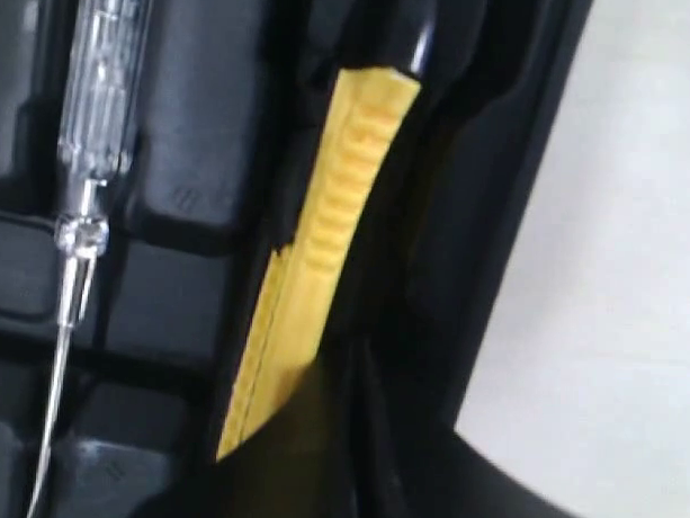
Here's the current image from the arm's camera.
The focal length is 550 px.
<question>So how far is the surface at <216, 38> from the surface at <352, 90>? Answer in inches.</question>
<answer>~1.1 in</answer>
<question>How much more depth does the surface at <637, 437> have than the surface at <279, 229>? Answer in inches.</question>
<answer>~1.8 in</answer>
<question>What's the camera depth reading for the knife? Answer in inches. Don't guess: give NOT_FOUND if it isn't shown.</question>
<answer>~3.8 in</answer>
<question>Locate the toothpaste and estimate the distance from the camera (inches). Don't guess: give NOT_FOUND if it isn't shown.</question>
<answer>NOT_FOUND</answer>
